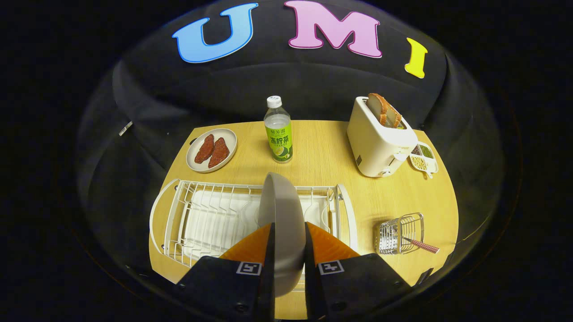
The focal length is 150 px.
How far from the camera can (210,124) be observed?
59.1cm

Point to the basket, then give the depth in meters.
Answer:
(400, 232), 0.193 meters

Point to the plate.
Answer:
(282,214)

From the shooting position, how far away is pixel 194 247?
258 mm

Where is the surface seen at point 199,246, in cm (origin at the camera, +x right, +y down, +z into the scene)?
(-23.0, 23.0, 26.2)

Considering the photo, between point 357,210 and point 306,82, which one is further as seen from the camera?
point 306,82

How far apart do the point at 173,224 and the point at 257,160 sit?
0.348 meters

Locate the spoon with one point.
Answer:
[421, 244]

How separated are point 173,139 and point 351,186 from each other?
35.54 inches

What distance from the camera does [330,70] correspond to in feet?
1.304

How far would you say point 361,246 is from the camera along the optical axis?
26.5cm

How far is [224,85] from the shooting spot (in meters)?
0.421

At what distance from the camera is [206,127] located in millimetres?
575

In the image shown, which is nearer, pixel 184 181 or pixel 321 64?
pixel 184 181

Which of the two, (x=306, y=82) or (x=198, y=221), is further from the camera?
(x=306, y=82)

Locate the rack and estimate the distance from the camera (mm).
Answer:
[210,214], 318 mm

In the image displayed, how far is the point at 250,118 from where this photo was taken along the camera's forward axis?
1.911ft

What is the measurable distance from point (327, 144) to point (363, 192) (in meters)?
0.213

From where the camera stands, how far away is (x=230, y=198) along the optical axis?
0.328 m

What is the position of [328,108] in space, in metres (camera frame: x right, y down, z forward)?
(0.153, -0.281, 0.547)

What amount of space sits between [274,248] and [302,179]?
304 millimetres
